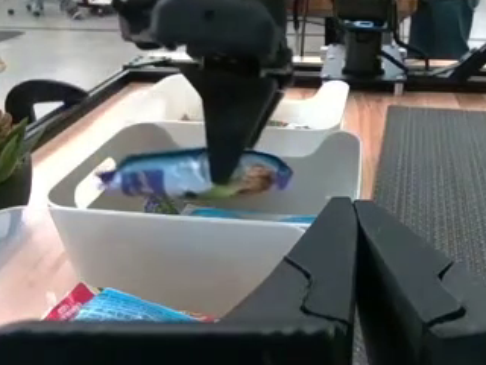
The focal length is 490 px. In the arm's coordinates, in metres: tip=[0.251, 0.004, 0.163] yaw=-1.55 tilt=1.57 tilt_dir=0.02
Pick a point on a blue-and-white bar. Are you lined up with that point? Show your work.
Blue-and-white bar: at (183, 178)
Going straight down, the gripper lands: below the picture
Gap right in the picture ≈ -0.098 m
Gap up in the picture ≈ 0.196 m
Picture right, in the arm's axes = (cos(yaw), sin(yaw)) = (cos(-1.55), sin(-1.55)) = (0.021, -1.000)
Picture up, in the arm's axes = (-sin(yaw), cos(yaw)) = (1.000, 0.021)
Move = gap right * picture right + gap up * picture up = -0.098 * (0.021, -1.000) + 0.196 * (1.000, 0.021) = (0.194, 0.102) m
Goal = tip + move = (0.251, 0.004) + (0.194, 0.102) = (0.445, 0.106) m
Distance to move = sqrt(0.194^2 + 0.102^2) = 0.219 m
Lined up (within 0.02 m)? 0.219 >= 0.02, so no
